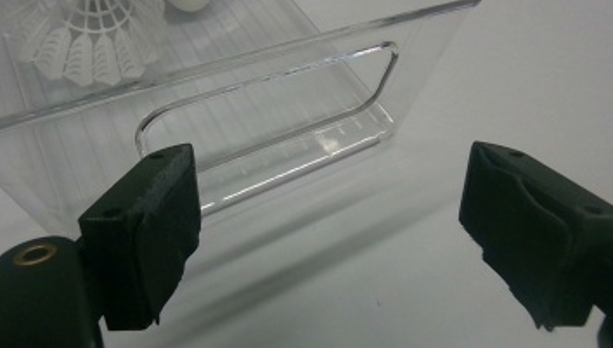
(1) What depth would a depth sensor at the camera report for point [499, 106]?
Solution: Approx. 218 millimeters.
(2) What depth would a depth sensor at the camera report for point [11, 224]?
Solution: Approx. 138 millimeters.
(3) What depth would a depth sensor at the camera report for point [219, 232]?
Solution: Approx. 148 millimeters.
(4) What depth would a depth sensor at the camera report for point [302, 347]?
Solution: Approx. 130 millimeters.
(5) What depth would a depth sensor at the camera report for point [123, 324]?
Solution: Approx. 73 millimeters.
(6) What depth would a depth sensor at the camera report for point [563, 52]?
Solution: Approx. 263 millimeters.
